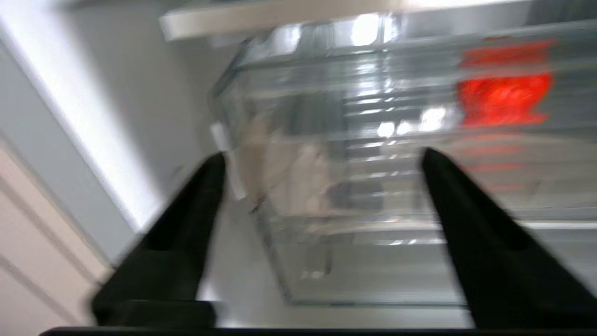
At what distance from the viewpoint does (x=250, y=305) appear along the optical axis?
0.18 metres

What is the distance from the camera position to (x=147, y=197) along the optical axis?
4.93 inches

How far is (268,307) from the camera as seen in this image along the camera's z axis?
7.16 inches

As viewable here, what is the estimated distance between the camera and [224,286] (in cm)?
17.1

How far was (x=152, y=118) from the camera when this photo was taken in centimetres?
11.4

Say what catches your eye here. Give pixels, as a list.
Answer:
- red ball (503,95)

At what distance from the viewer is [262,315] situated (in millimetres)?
180

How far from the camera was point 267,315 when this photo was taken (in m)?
0.18
